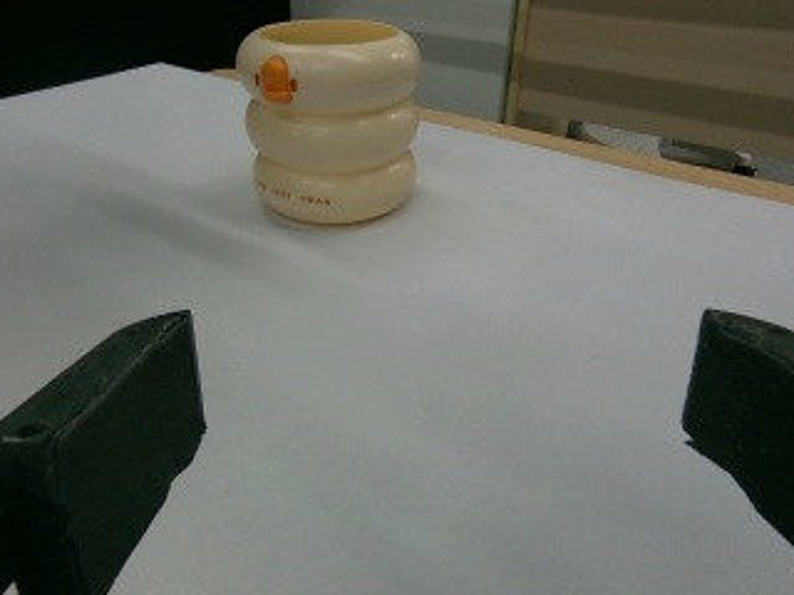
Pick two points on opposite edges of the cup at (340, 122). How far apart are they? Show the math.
Actual span ≈ 9.7 cm
Edges: (246, 122), (418, 122)
Apparent span = 418 − 246 = 172 px
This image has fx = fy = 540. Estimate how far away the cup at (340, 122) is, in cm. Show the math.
Depth = focal length × actual span ÷ apparent span = 540 × 9.7 ÷ 172 = 30.5 cm
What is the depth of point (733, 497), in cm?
17.6
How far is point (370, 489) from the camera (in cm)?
17.8
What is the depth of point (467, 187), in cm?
37.1
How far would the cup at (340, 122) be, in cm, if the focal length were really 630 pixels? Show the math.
Depth = focal length × actual span ÷ apparent span = 630 × 9.7 ÷ 172 = 35.5 cm
